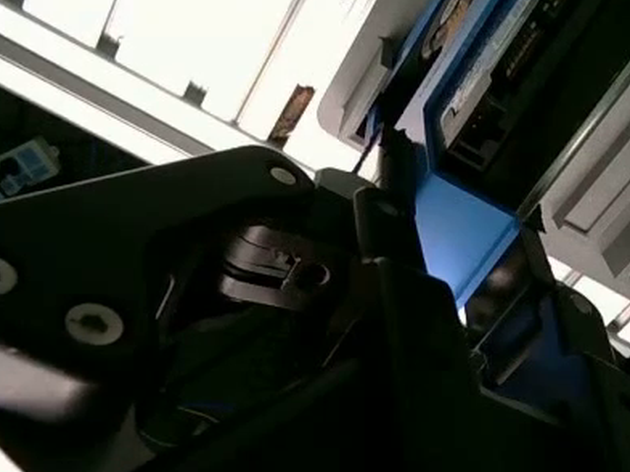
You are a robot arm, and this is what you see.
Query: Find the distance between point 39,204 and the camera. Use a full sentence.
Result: The depth of point 39,204 is 84 millimetres.
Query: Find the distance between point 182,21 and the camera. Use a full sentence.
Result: The depth of point 182,21 is 269 millimetres.
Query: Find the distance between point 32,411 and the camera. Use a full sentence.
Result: The depth of point 32,411 is 68 millimetres.
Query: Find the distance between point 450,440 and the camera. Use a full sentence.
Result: The depth of point 450,440 is 70 millimetres.
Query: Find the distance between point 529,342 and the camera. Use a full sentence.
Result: The depth of point 529,342 is 114 millimetres.
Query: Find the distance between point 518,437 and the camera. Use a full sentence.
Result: The depth of point 518,437 is 83 millimetres.
